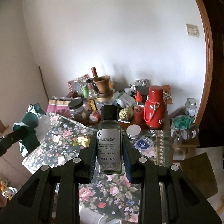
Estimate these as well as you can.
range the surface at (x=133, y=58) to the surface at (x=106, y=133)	69cm
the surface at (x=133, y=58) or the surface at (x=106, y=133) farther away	the surface at (x=133, y=58)
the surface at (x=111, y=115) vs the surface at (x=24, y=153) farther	the surface at (x=24, y=153)
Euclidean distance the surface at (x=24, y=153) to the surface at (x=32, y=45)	121cm
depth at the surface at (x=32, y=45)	74cm
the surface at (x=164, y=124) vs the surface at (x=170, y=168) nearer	the surface at (x=170, y=168)
